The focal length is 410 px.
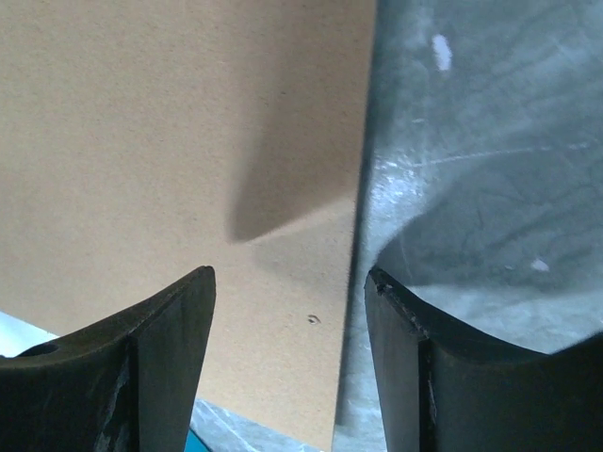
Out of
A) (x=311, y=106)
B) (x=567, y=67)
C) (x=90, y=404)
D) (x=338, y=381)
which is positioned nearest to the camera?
(x=90, y=404)

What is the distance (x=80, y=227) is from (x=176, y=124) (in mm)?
99

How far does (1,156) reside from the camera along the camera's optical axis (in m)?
0.197

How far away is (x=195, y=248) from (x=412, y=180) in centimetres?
9.9

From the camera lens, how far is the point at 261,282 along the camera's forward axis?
17.4 centimetres

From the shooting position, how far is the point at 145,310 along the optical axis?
101mm

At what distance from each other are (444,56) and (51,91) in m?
0.143

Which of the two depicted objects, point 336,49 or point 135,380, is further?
point 336,49

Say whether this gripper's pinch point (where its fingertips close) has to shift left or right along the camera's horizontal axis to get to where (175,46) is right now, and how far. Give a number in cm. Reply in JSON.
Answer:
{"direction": "left", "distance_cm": 3.4}

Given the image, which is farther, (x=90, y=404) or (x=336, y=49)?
(x=336, y=49)

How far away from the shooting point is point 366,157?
0.123m

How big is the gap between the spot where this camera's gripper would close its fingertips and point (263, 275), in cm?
2.4

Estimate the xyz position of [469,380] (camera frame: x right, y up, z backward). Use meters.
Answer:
(0.023, -0.021, -0.054)

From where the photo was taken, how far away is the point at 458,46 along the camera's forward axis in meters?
0.094

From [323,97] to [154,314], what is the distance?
0.234 feet

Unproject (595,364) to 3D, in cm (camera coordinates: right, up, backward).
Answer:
(2.6, -1.2, -3.6)

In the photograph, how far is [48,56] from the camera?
14.6cm

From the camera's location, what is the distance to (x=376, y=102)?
0.364 ft

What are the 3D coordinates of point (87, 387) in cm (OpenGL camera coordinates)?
(-3.3, -2.5, -6.4)

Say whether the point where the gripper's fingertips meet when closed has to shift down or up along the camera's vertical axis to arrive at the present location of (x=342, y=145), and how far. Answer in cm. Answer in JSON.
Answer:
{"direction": "up", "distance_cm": 4.2}

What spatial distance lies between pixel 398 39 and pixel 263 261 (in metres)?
0.097

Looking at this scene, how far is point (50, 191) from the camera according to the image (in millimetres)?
196

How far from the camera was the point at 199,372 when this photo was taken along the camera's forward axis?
0.128 m

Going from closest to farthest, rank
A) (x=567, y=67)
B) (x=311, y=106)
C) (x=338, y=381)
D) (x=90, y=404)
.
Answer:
(x=90, y=404)
(x=567, y=67)
(x=311, y=106)
(x=338, y=381)

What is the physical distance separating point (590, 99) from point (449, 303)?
7.8 cm

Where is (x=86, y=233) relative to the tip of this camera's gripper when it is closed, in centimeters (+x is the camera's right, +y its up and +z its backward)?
(-10.4, 1.4, -5.6)

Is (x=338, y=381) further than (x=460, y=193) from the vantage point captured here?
Yes
